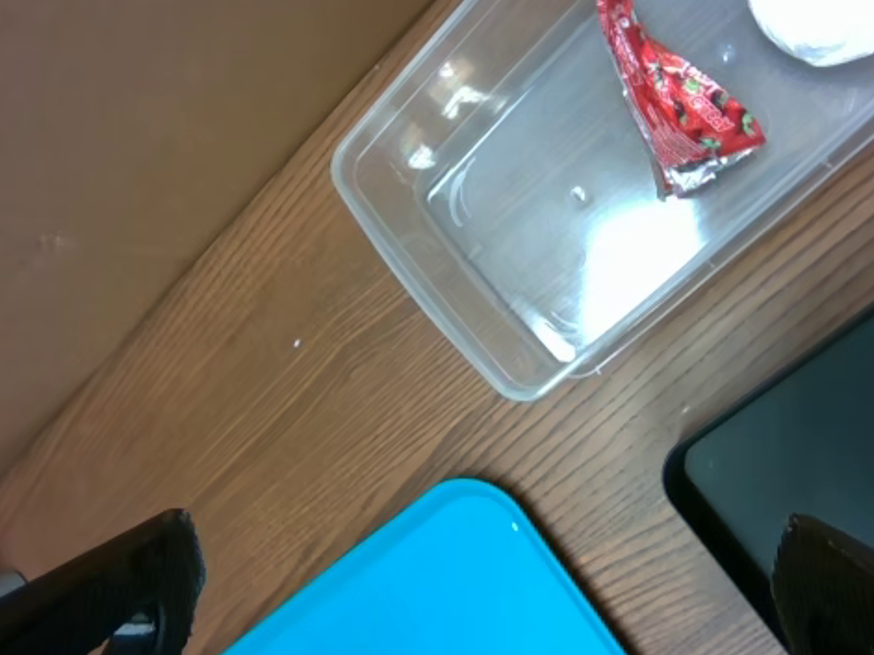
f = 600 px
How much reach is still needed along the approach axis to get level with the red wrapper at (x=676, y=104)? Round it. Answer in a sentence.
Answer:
Moving straight along its axis, the tool tip reaches the level of the red wrapper at (x=676, y=104) after 0.32 m.
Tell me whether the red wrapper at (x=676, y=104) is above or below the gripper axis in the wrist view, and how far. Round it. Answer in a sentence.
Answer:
In the gripper frame, the vertical correction needed to align with the red wrapper at (x=676, y=104) is 0.04 m up.
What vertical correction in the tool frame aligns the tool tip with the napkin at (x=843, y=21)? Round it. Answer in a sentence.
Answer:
In the gripper's frame, the napkin at (x=843, y=21) sits relative to its pointing line, up or down, at 0.09 m up.
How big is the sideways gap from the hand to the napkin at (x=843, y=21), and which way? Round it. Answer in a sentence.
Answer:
Seen from the wrist camera, the napkin at (x=843, y=21) is offset from the fingertips by 0.19 m right.
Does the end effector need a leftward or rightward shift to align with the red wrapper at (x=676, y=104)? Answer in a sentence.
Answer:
To bring the tool in line with the red wrapper at (x=676, y=104), nudge it right.
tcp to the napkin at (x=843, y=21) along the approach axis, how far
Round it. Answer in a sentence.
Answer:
The remaining forward travel before the fingers are even with the napkin at (x=843, y=21) is 0.29 m.
